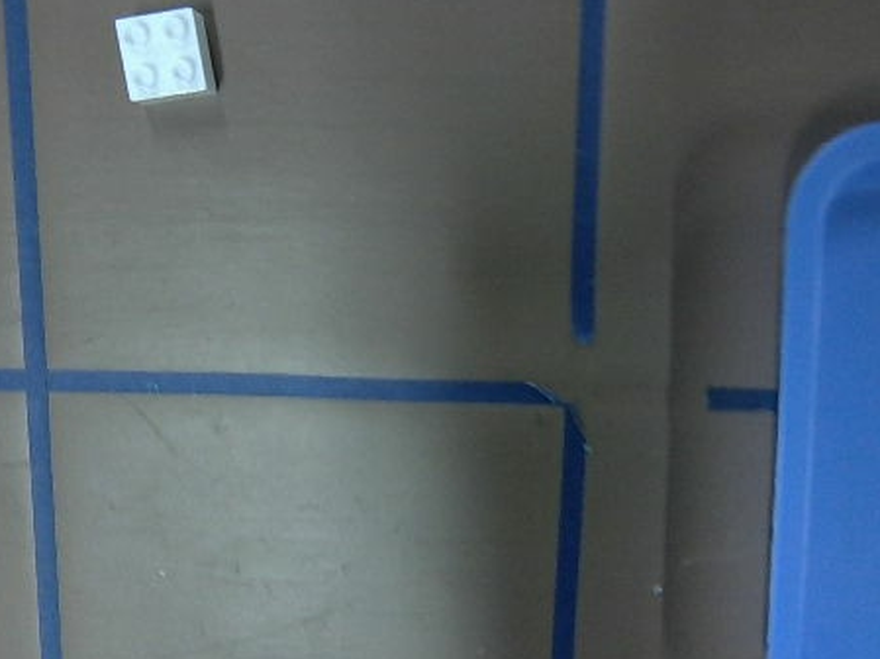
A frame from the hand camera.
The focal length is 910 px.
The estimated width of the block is 3.2 cm.
